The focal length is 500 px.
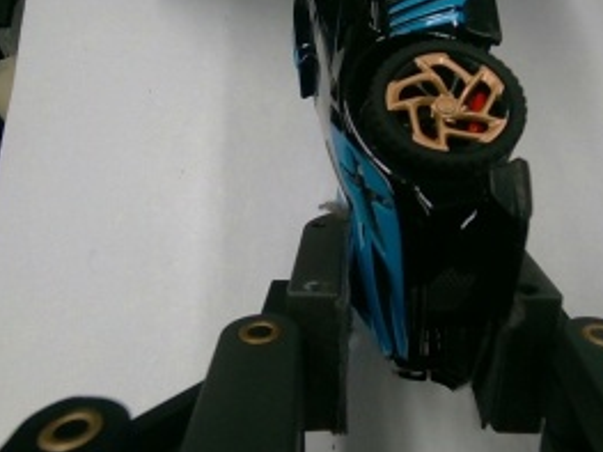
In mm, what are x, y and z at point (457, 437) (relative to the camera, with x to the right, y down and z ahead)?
(35, 47, 108)

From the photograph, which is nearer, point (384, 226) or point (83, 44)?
point (384, 226)

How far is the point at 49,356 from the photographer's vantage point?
12.5cm

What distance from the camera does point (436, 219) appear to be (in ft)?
0.206

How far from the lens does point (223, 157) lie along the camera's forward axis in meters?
0.144

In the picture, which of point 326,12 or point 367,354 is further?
point 367,354

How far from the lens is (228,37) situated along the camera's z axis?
16.2cm

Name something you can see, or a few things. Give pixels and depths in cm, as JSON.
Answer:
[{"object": "gold-spoked wheel", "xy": [445, 106], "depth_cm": 5.5}]

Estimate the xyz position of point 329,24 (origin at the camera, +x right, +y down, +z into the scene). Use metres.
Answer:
(0.004, -0.032, 0.077)

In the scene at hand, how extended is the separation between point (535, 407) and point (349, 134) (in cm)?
5.0

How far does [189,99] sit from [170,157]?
0.020m

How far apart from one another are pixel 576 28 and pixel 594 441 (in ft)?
0.465

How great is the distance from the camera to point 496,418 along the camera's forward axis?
74mm

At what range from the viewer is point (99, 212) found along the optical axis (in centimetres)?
14.0

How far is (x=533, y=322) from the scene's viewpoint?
68 millimetres

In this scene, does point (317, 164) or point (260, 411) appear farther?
point (317, 164)

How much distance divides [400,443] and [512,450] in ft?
0.081

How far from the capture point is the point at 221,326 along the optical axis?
4.87 inches
